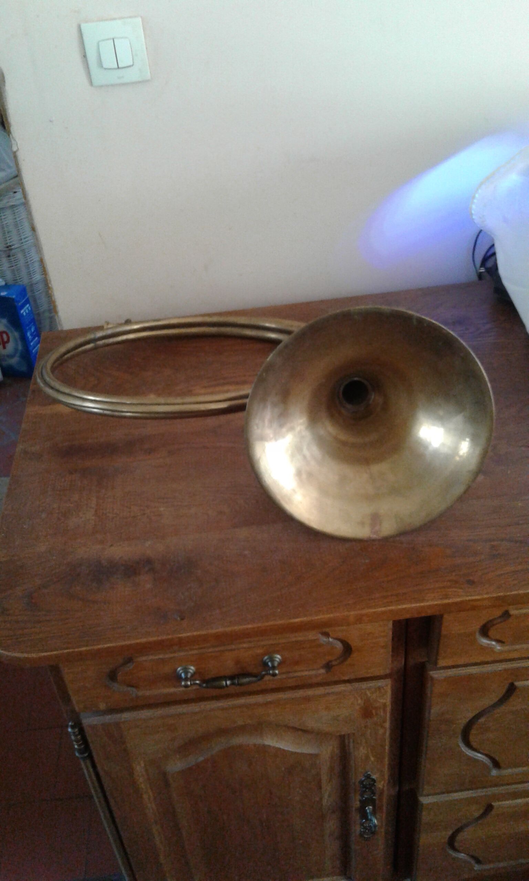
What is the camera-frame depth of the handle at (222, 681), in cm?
78.8
